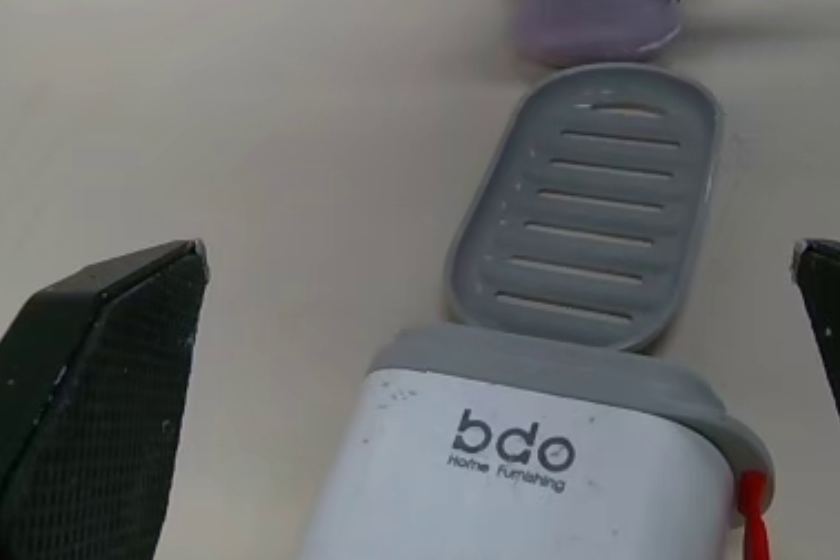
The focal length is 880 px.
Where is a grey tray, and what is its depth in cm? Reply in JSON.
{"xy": [576, 243], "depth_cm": 19.7}
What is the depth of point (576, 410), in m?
0.133
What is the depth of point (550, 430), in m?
0.132
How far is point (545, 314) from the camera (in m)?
0.184
